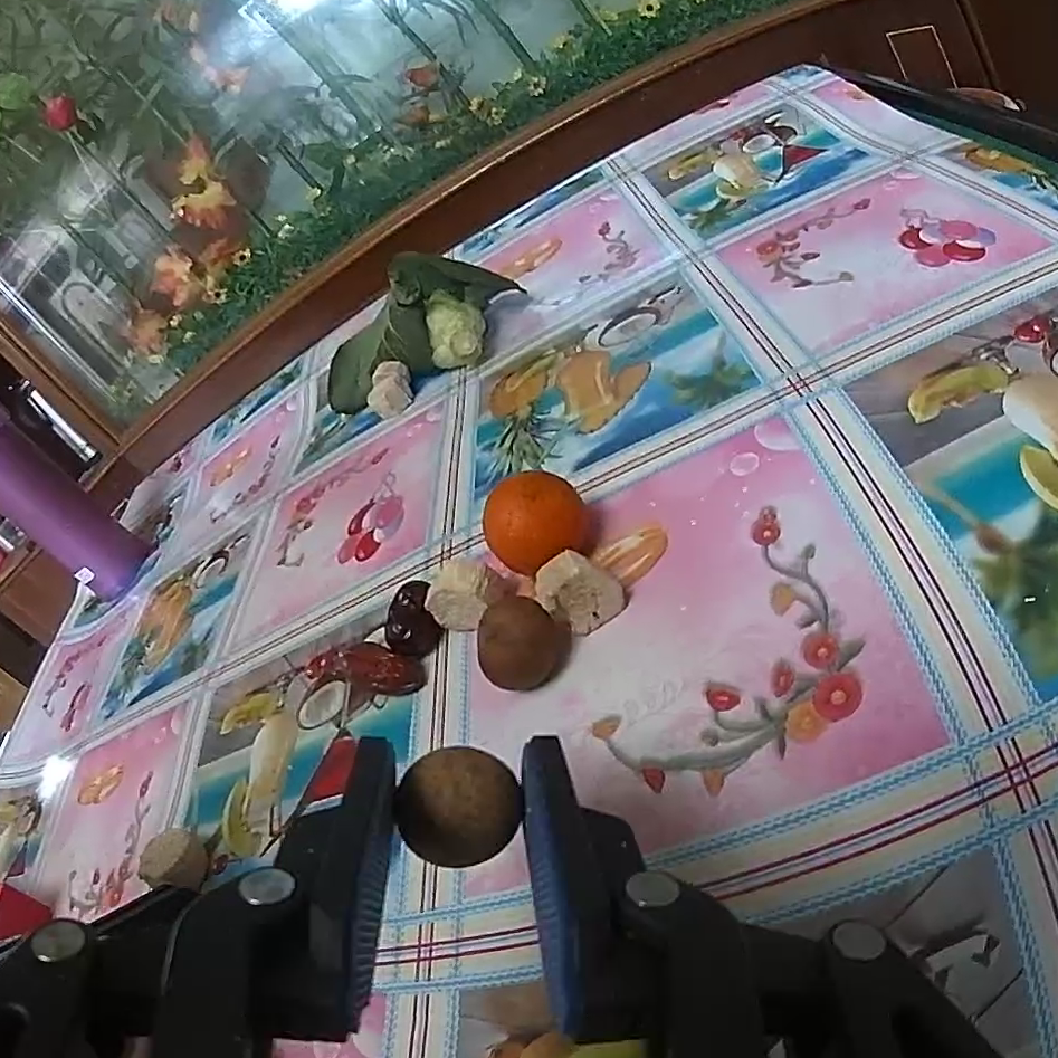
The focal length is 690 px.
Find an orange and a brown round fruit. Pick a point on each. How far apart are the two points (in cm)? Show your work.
Orange: at (537, 514), depth ≈ 19.9 cm
Brown round fruit: at (457, 811), depth ≈ 11.2 cm
Offset across the image ≈ 6.4 cm
Depth offset = 19.9 − 11.2 = 8.7 cm
Distance = √(offset across the image² + depth offset²) = √(6.4² + 8.7²) = 10.8 cm
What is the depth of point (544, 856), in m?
0.09
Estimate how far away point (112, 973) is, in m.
0.07
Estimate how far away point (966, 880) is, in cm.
9.3
